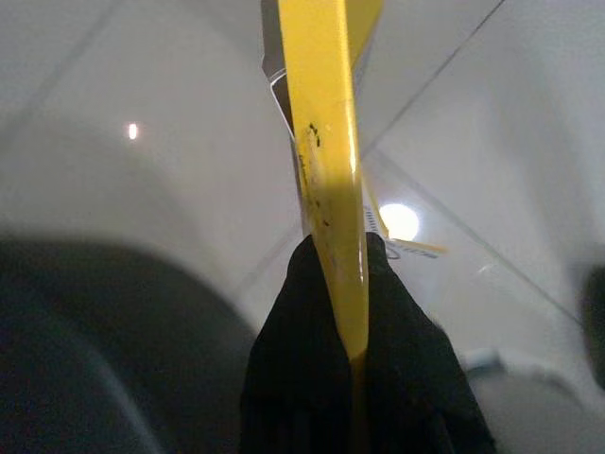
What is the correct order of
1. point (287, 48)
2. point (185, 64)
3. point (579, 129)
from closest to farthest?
point (287, 48)
point (579, 129)
point (185, 64)

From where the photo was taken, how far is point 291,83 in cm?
6.6

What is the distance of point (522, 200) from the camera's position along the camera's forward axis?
551 millimetres

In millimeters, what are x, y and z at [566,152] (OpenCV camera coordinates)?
(375, -105, 540)

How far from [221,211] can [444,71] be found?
0.410 metres

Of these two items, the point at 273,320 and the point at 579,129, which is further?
the point at 579,129

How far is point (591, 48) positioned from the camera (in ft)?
1.771

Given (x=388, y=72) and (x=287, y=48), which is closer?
(x=287, y=48)

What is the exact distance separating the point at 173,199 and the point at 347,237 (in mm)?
624

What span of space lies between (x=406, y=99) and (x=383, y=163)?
10.3 cm

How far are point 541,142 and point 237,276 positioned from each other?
0.499 m

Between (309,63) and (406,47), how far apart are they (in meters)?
0.597

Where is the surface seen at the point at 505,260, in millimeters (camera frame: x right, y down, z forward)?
(296, 51, 558)

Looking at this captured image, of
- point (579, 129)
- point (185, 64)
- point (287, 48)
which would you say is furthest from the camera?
point (185, 64)

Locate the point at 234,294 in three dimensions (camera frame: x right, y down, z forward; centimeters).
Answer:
(-11.2, 11.0, 61.6)

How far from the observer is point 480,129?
0.562 meters

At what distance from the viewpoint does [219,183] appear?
0.628 meters

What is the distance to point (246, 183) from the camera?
0.619 m

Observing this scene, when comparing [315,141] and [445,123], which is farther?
[445,123]

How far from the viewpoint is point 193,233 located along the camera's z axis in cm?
63.6

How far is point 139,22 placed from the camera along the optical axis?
683 mm

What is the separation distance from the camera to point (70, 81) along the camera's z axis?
0.708 m

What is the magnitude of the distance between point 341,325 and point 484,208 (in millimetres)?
559
